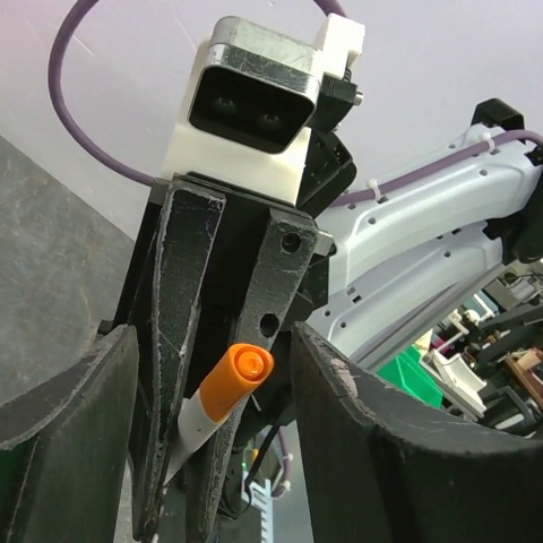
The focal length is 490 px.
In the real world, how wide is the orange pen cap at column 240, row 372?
1.1 centimetres, roughly.
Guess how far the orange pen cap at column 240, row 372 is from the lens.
I'd say 12.3 centimetres.
